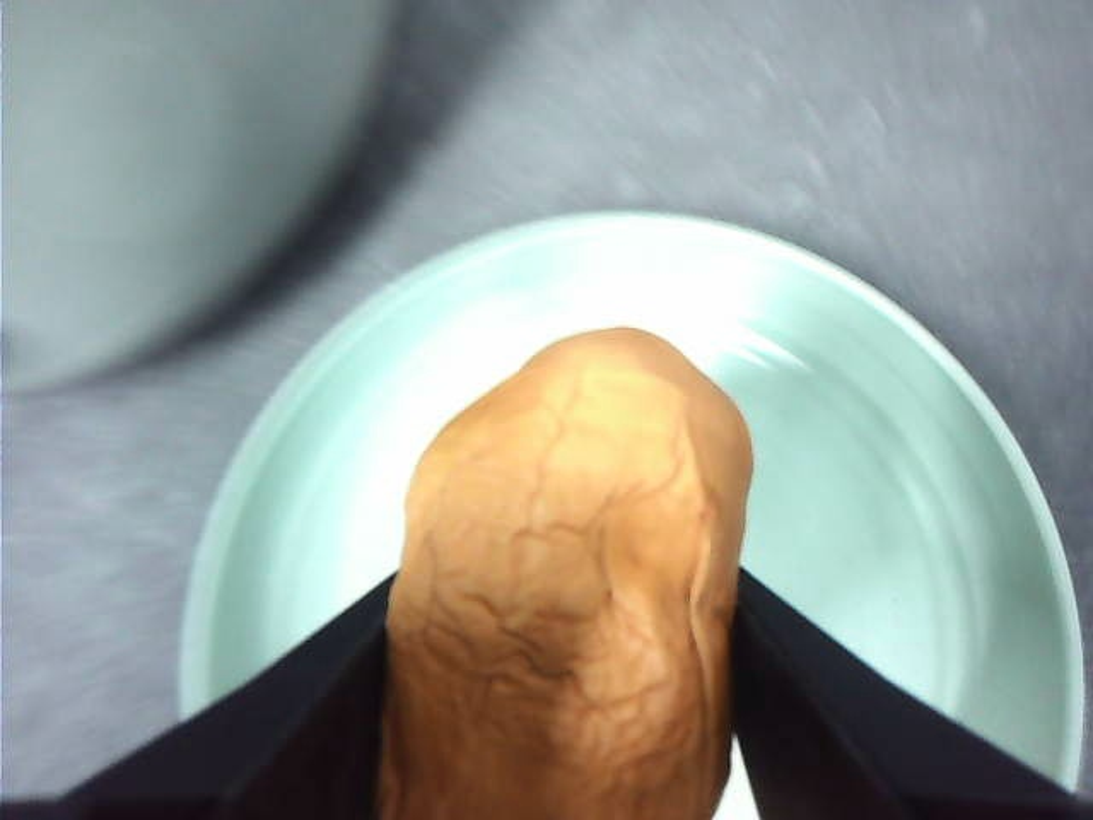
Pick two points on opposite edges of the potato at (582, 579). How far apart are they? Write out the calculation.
Physical size ~ 4.3 cm
Edges: (402, 566), (734, 591)
Size in pixels = sqrt((734 - 402)**2 + (591 - 566)**2) = 333 px
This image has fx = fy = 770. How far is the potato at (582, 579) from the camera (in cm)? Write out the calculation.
Distance from the camera = focal length * physical size / size in pixels = 770 * 4.3 / 333 = 9.9 cm
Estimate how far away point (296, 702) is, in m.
0.083
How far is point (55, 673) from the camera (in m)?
0.232
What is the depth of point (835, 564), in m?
0.185
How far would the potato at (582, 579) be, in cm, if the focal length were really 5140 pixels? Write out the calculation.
Distance from the camera = focal length * physical size / size in pixels = 5140 * 4.3 / 333 = 66.4 cm
